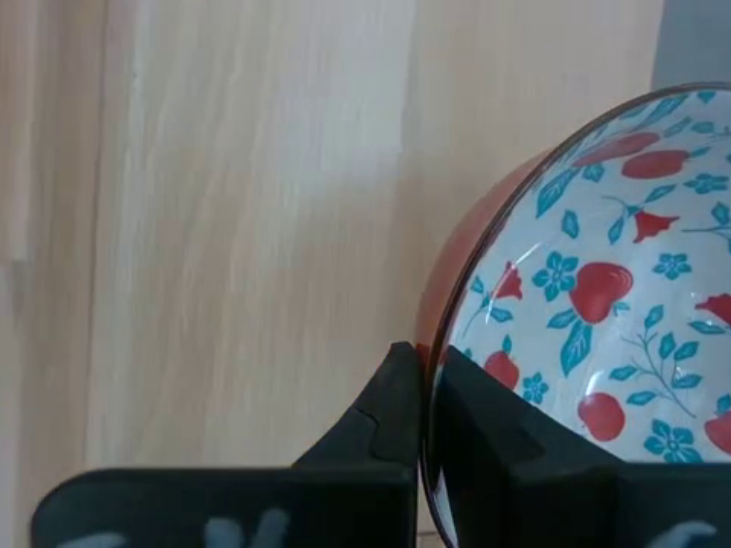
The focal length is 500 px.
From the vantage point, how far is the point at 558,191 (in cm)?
13.4

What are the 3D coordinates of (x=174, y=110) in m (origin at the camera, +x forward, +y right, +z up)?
(0.159, -0.061, 0.052)

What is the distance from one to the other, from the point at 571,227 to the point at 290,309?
0.318ft

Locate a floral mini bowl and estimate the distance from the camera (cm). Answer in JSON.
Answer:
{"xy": [651, 274], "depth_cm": 15.1}

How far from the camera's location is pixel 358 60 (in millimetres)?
173

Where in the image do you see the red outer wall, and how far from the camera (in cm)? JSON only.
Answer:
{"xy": [462, 262], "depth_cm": 9.4}

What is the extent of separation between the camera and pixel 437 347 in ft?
0.30

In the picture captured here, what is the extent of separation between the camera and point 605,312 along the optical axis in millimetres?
155

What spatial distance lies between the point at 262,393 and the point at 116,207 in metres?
0.18

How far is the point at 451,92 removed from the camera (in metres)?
0.18

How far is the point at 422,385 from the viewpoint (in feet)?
0.28

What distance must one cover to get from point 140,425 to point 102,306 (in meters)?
0.15

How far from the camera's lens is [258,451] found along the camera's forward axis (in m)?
0.18

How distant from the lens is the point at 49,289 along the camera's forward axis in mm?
285

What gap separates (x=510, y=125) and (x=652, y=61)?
75mm

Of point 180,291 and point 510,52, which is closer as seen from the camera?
point 180,291

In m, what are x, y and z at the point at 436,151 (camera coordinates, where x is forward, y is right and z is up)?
(0.185, 0.027, 0.046)

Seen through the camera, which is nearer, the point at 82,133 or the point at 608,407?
the point at 608,407

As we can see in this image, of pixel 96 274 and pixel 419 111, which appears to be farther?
pixel 96 274
